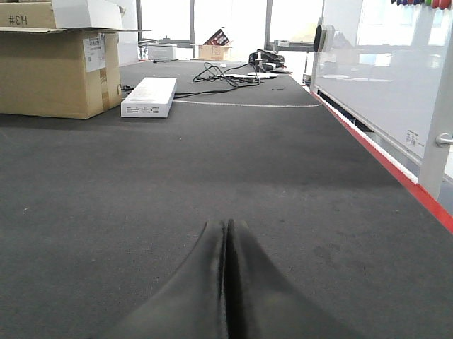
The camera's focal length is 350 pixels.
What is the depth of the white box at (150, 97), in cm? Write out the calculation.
Actual size: about 14.7 cm
Endpoints: (126, 97), (173, 97)
Apparent size = 173 - 126 = 47 px
Distance = focal length * actual size / apparent size = 350 * 14.7 / 47 = 109.5 cm
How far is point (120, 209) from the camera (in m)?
0.524
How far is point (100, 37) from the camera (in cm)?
104.2
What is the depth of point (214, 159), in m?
0.741
